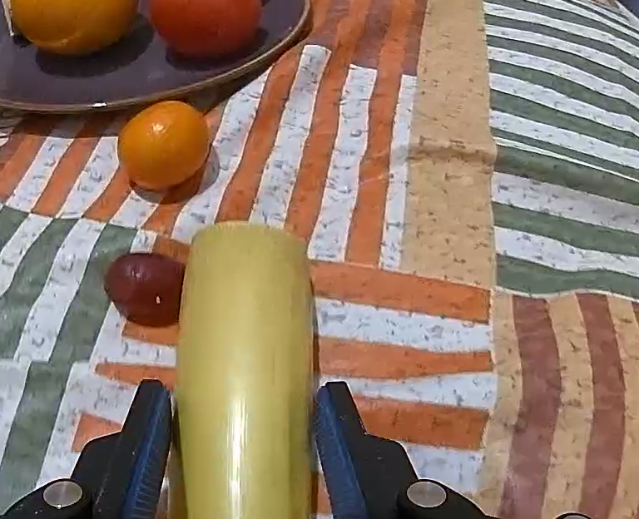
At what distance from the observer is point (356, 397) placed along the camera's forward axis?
138mm

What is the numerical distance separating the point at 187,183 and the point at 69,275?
54 millimetres

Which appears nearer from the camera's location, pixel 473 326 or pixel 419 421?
pixel 419 421

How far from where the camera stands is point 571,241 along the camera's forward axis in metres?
0.178

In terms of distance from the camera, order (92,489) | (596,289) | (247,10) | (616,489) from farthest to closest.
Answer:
1. (247,10)
2. (596,289)
3. (616,489)
4. (92,489)

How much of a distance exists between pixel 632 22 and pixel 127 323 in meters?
0.386

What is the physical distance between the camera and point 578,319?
0.156 m

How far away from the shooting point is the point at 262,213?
17.8 centimetres

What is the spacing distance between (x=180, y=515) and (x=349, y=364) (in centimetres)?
6.6

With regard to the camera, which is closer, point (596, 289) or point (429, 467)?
point (429, 467)

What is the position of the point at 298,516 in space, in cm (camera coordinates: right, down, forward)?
(-0.3, 5.7, 10.4)

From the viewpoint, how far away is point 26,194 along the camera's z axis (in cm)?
17.3

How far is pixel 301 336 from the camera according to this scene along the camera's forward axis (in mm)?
128

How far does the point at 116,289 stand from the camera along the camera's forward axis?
0.147 meters

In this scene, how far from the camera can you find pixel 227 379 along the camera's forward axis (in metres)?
0.114

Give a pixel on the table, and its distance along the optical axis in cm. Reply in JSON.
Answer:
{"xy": [546, 189], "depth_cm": 18.9}

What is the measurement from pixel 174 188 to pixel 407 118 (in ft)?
0.320

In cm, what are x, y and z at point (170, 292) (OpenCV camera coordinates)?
(-4.4, 1.0, 14.8)
